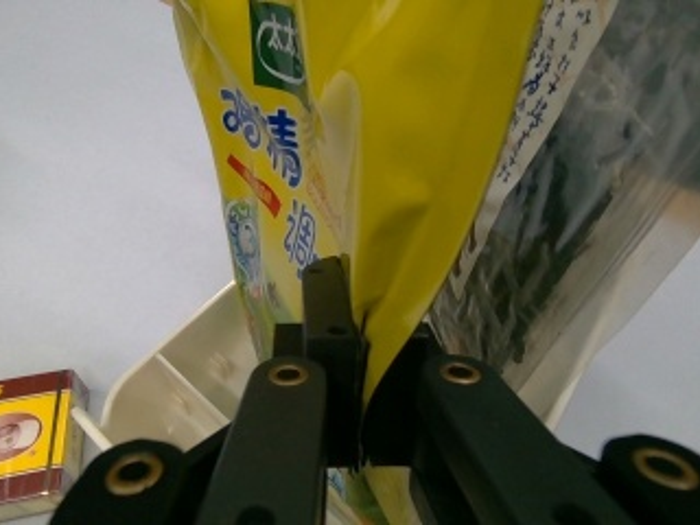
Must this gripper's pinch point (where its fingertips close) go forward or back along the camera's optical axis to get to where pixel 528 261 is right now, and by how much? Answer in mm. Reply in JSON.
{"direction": "forward", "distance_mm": 33}

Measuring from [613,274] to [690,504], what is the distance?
0.081 meters

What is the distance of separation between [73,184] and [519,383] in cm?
32.8

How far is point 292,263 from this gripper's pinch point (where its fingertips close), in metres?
0.036

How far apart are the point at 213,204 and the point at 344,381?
11.05 inches

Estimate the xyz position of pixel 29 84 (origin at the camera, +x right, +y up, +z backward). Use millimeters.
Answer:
(-298, 166, -414)

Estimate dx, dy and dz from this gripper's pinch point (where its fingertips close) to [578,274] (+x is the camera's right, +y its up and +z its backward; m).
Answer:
(0.062, 0.003, -0.019)

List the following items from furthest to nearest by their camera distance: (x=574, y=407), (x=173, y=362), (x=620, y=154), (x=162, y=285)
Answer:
(x=162, y=285)
(x=574, y=407)
(x=173, y=362)
(x=620, y=154)

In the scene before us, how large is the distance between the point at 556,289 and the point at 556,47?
0.212 feet

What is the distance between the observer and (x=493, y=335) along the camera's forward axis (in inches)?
6.72

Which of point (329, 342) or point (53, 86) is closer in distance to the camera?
point (329, 342)

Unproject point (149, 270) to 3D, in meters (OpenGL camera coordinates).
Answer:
(-0.128, -0.005, -0.293)

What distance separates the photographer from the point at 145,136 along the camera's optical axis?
1.242ft

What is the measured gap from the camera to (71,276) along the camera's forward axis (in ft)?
0.933

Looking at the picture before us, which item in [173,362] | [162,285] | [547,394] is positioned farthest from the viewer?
[162,285]

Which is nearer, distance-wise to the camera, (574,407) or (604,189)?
(604,189)

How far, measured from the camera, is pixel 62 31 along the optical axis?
48.0cm

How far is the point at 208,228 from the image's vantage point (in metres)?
0.320

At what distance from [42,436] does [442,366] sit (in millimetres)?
206

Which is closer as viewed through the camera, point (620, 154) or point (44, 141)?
point (620, 154)

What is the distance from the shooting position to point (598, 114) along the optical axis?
11.8cm

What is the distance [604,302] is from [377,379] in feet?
0.269

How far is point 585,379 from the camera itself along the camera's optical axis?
276 millimetres

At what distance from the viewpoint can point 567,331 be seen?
14.5 centimetres

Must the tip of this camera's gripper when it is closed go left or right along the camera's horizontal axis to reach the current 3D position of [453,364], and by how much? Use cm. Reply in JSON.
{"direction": "right", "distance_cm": 1.8}

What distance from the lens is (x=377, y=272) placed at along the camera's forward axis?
0.079 m

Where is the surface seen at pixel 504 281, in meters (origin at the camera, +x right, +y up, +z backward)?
(0.049, -0.006, -0.158)
